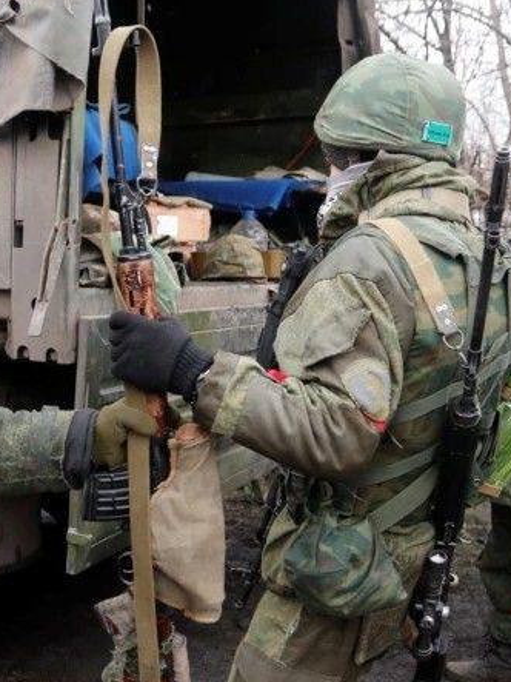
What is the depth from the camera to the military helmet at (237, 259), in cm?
373.0
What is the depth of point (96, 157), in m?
2.88
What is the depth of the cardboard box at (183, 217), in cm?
351.8
